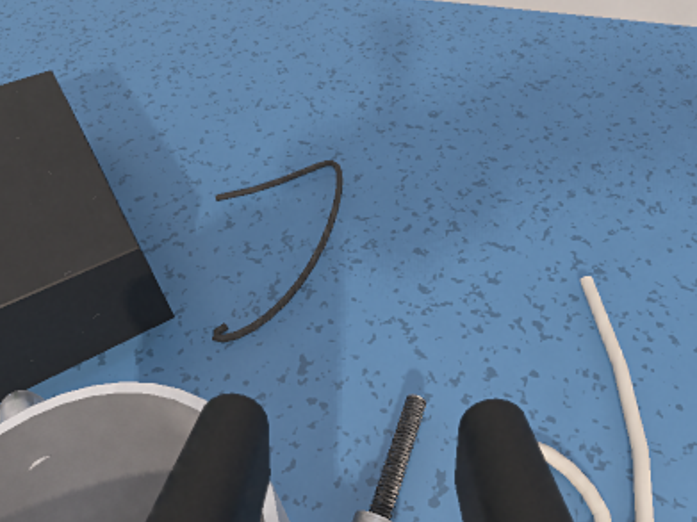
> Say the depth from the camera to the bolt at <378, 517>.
8.4 inches
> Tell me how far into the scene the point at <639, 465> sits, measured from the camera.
9.1 inches
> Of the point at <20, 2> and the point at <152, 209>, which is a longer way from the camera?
the point at <20, 2>
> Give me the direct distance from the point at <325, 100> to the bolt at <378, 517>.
12.5 inches
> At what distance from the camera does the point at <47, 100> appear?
13.6 inches
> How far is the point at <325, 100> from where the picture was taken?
17.0 inches
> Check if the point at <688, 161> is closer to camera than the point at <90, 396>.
no
